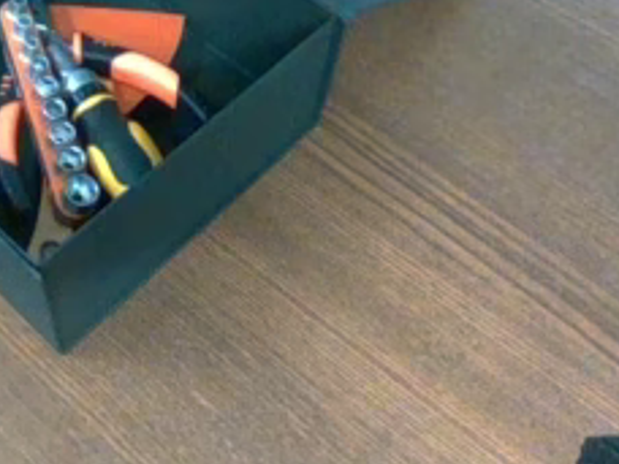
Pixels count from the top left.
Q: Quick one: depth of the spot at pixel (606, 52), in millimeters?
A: 521 millimeters
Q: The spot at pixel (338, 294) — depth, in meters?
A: 0.422 meters
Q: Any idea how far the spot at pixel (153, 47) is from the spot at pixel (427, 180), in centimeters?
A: 15.8 centimeters
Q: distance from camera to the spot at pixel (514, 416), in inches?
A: 16.1 inches
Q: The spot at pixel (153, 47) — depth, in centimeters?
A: 46.1 centimeters
